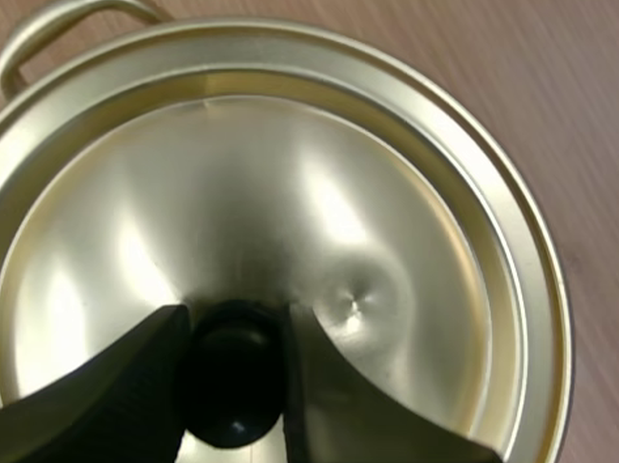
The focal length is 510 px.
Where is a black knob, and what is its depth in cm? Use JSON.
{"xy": [233, 398], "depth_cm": 11.3}
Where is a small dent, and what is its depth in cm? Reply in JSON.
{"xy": [353, 302], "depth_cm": 14.7}
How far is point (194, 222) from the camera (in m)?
0.15
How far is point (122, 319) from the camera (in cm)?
14.5
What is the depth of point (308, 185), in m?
0.15
